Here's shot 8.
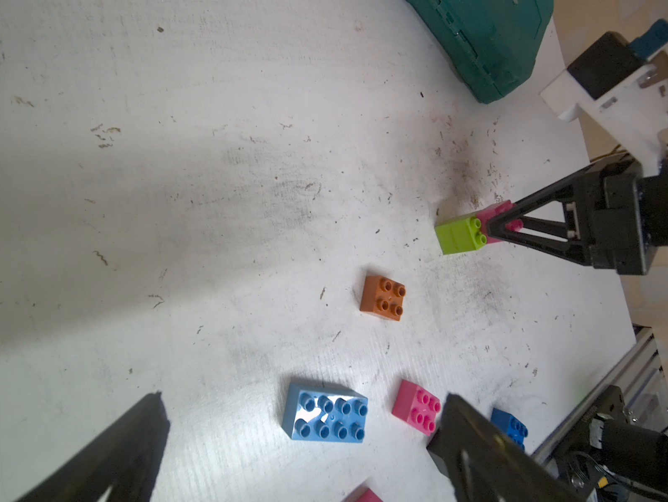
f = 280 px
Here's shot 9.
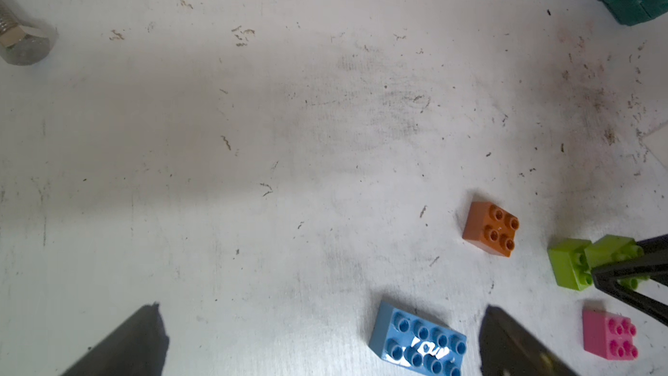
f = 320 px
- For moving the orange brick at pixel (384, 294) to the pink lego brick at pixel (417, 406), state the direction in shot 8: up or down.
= down
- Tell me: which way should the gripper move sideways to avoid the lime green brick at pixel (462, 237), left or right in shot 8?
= left
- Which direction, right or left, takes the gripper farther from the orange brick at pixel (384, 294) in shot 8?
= left
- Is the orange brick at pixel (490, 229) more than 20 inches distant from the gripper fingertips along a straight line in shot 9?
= nope
